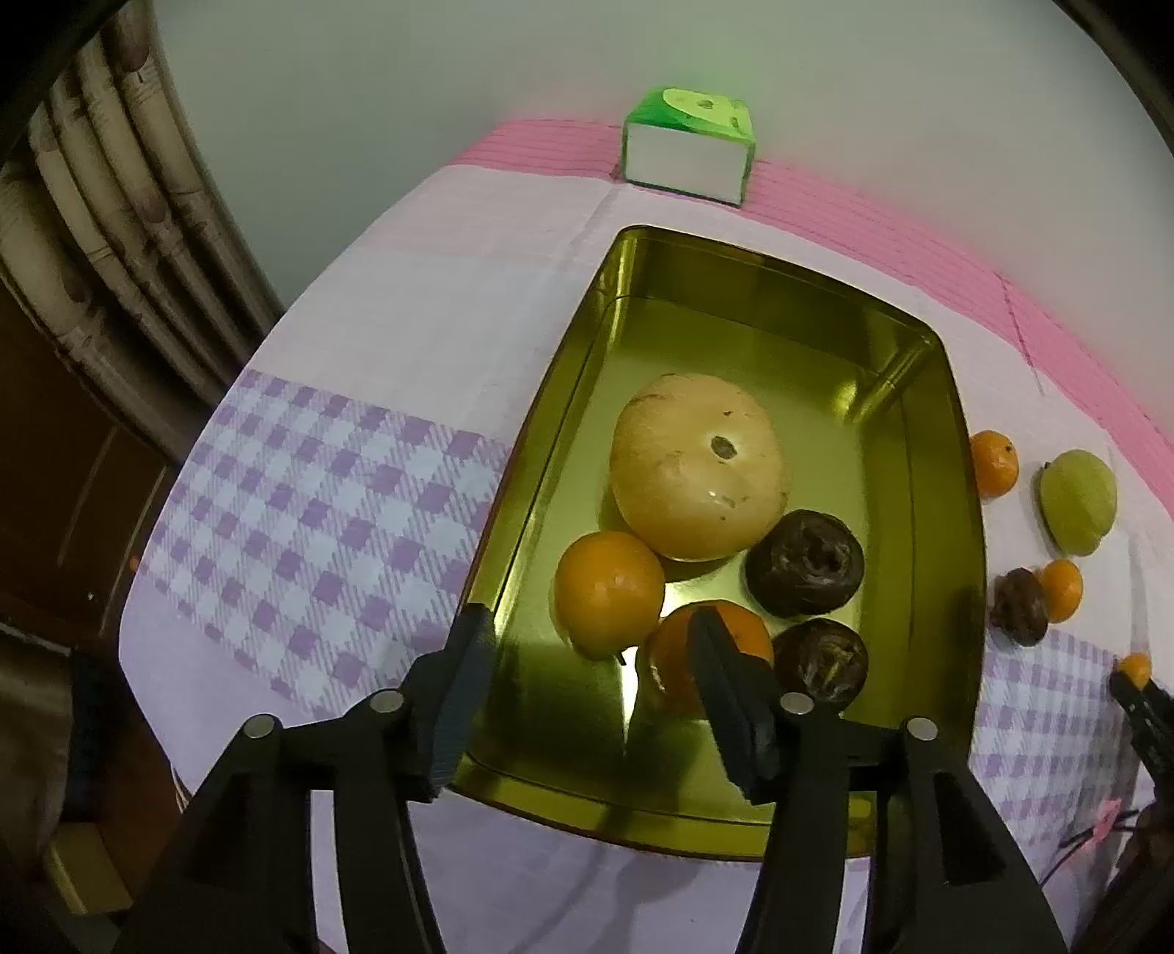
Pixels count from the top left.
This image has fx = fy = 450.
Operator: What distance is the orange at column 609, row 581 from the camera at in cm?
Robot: 13.4 centimetres
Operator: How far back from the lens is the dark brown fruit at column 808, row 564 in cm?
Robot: 14.6 centimetres
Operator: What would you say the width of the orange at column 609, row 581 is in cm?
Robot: 3.6 centimetres
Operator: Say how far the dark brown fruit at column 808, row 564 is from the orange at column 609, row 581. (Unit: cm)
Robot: 7.3 centimetres
